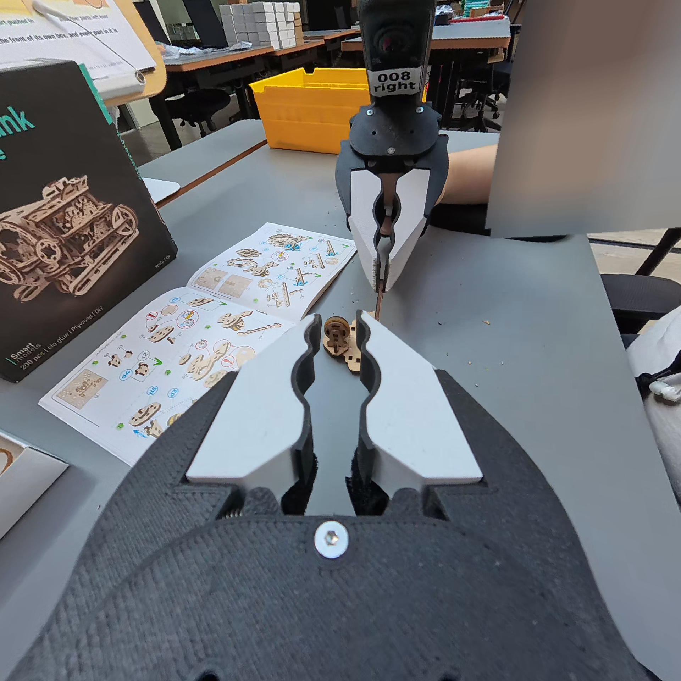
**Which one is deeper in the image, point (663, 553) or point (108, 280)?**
point (108, 280)

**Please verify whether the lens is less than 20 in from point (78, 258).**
yep

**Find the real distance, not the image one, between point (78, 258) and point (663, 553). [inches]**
~17.6 in

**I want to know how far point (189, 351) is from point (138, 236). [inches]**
~6.0 in

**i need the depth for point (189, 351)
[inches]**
~9.4 in

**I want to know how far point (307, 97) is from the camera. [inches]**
~19.9 in

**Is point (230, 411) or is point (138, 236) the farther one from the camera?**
point (138, 236)

